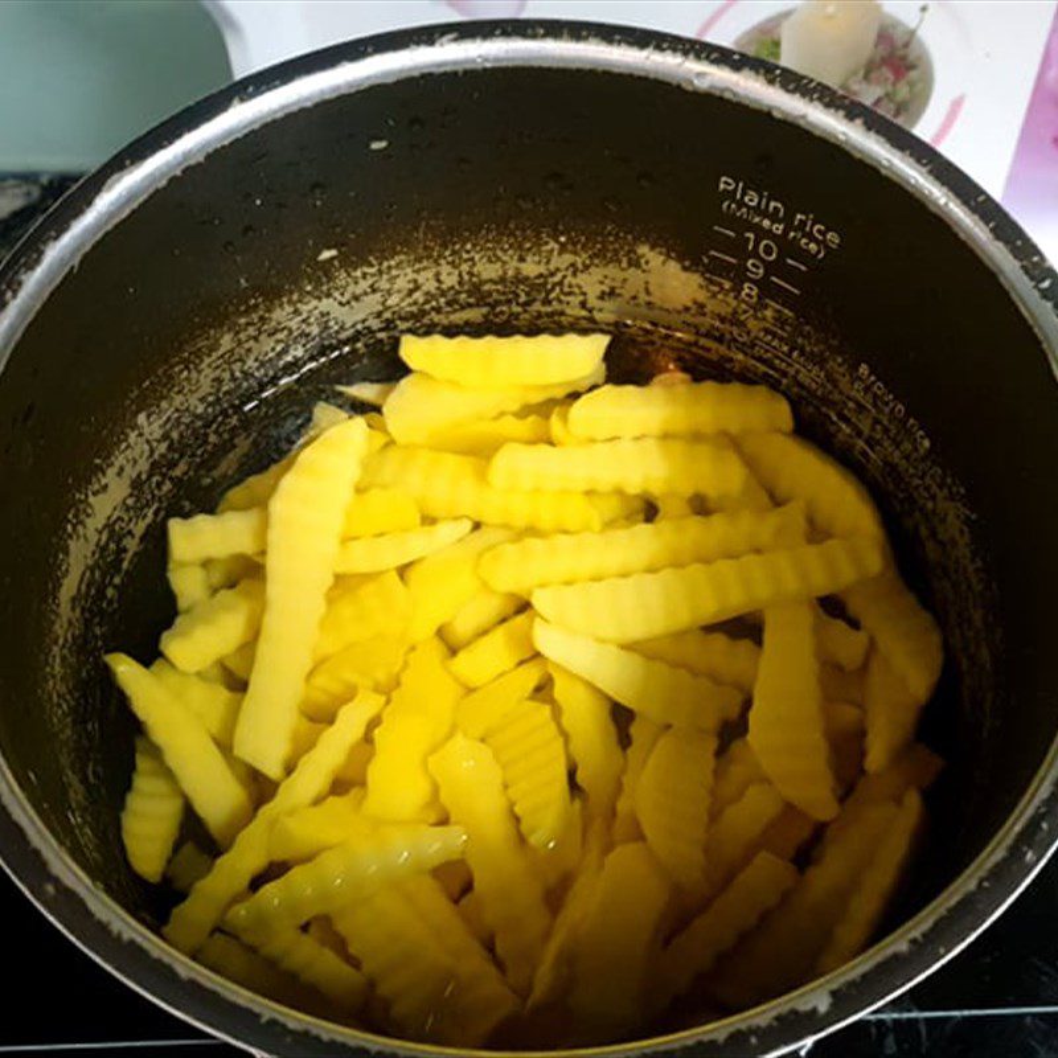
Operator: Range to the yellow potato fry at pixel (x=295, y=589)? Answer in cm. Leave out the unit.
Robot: 57.8
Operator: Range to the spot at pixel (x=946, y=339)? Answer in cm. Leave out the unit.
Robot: 56.6
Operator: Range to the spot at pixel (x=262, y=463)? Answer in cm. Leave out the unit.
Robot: 64.5
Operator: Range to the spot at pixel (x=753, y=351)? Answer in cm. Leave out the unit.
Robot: 63.1
